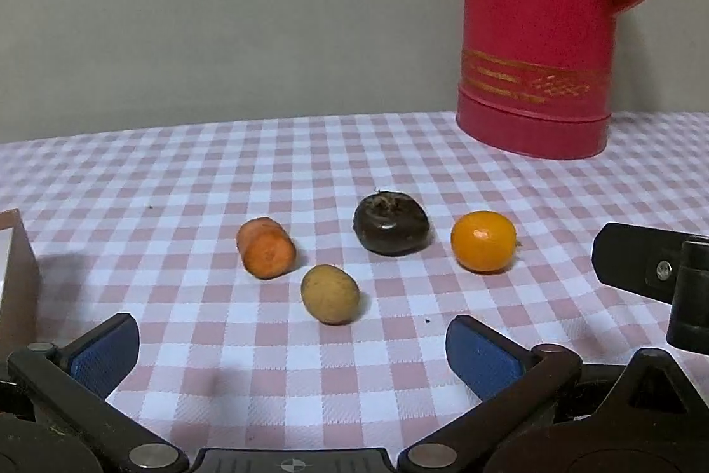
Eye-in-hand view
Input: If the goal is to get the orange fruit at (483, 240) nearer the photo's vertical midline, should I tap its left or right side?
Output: right
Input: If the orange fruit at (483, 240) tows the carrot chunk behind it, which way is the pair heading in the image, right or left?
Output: right
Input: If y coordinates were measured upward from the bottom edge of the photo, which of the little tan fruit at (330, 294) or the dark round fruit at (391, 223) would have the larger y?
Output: the dark round fruit
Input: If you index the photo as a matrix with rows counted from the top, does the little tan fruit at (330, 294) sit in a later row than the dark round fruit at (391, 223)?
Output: yes
